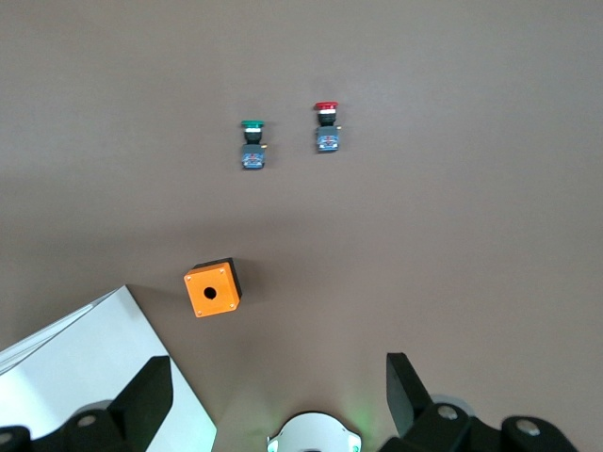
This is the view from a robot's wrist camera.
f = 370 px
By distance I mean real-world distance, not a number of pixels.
What is the Euclidean distance between the spot at x=467, y=45 and the spot at x=396, y=391?
Answer: about 0.616 m
Is the spot at x=467, y=45 nearer than 0.95 m to the camera or not? Reply YES or NO.
Answer: YES
So is the spot at x=494, y=99 further from the camera than 0.3 m, would you say? Reply YES or NO.
Answer: YES
If I'm looking through this camera, how far away is the spot at x=313, y=213?
Answer: about 0.648 m
Which is nearer to the camera, would you say: the spot at x=396, y=391 or the spot at x=53, y=149?
Answer: the spot at x=396, y=391
Roughly how much farther back than the spot at x=432, y=421 is the spot at x=523, y=301?
Answer: about 0.572 m
